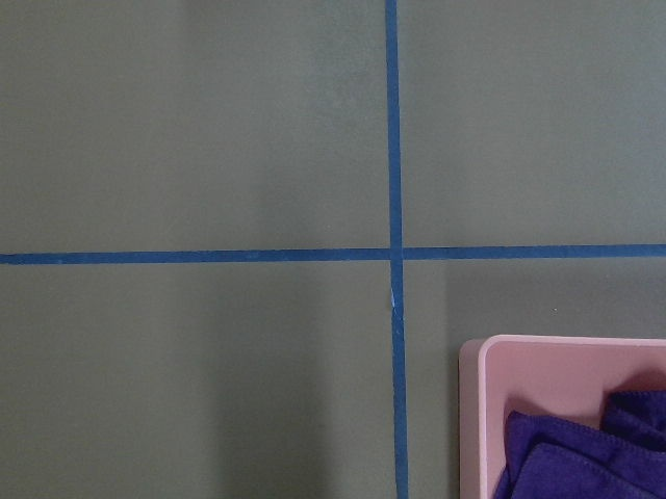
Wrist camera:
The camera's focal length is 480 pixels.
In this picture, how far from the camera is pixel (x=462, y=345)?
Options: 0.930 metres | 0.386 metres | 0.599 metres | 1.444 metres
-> 0.386 metres
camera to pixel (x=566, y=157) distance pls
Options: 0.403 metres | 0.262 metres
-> 0.403 metres
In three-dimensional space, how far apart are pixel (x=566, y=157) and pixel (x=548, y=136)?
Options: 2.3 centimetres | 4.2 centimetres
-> 2.3 centimetres
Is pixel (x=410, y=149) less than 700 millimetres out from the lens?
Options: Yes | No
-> Yes
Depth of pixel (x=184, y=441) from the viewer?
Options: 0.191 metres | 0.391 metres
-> 0.391 metres
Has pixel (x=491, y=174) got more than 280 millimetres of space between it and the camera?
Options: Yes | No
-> Yes
